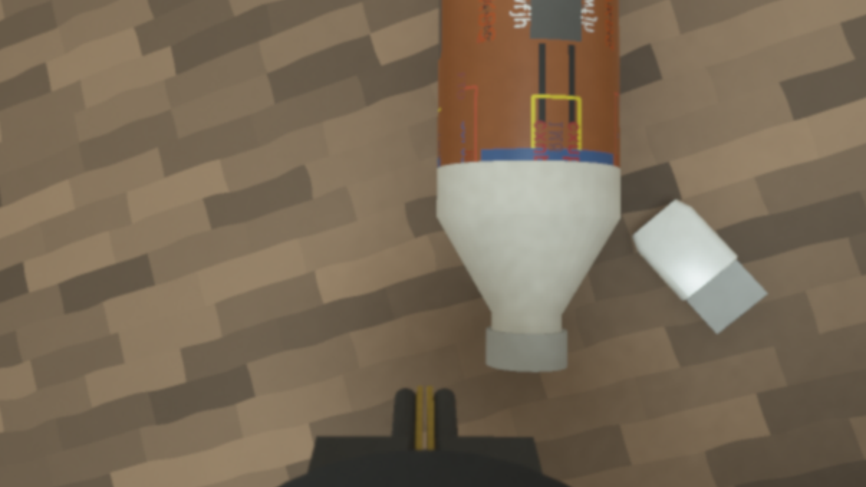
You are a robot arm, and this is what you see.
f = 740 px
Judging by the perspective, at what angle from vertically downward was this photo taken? Approximately 14 deg.
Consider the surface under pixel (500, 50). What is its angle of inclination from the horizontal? Approximately 8 deg.
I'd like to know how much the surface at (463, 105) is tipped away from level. Approximately 34 deg.
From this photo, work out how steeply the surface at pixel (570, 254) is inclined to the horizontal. Approximately 51 deg.
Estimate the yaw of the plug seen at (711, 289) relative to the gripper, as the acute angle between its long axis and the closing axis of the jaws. Approximately 49 deg.
